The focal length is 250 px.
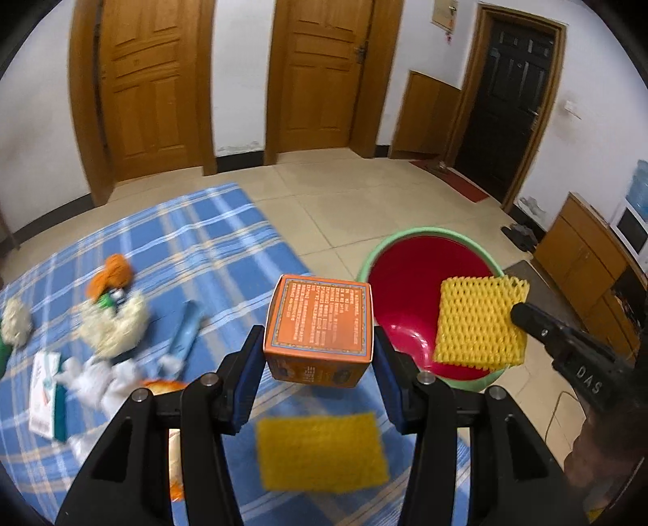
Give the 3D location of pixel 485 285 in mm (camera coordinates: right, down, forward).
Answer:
(142, 15, 182)

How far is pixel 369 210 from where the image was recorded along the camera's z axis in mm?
1420

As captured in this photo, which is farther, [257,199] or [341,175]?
[341,175]

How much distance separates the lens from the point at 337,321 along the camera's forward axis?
0.365ft

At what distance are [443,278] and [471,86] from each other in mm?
2548

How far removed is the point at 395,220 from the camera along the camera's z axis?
4.540ft

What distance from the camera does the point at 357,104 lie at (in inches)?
73.93

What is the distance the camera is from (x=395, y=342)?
49.6 cm

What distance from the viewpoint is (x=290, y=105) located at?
64.65 inches

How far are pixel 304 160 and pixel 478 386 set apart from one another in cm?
192.5

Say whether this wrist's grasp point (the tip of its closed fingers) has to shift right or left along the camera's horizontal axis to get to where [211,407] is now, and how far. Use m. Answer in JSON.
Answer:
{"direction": "left", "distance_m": 0.033}

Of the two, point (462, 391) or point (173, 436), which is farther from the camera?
point (173, 436)

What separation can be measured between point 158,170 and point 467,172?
9.679 ft

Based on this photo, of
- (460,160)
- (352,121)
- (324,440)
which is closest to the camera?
(324,440)

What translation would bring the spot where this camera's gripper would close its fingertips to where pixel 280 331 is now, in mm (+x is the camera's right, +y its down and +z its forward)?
(-18, -7, -24)

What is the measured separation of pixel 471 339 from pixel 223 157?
1.771 meters

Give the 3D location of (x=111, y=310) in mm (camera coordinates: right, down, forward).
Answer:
(-178, 36, 153)

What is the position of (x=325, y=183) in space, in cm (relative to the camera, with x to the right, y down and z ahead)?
(3.1, -56.1, 159.2)

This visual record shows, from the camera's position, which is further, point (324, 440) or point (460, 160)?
point (460, 160)

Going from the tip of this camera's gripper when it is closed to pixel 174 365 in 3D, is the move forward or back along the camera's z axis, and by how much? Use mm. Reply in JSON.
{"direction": "forward", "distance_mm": 28}

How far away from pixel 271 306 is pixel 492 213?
2.243m

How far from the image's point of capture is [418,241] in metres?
0.365

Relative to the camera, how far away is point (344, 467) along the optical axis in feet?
0.400

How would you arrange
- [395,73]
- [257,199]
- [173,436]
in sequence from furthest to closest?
[395,73] > [257,199] > [173,436]

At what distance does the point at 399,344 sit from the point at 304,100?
6.327ft

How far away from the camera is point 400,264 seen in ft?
1.296

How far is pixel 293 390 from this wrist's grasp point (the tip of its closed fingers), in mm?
75
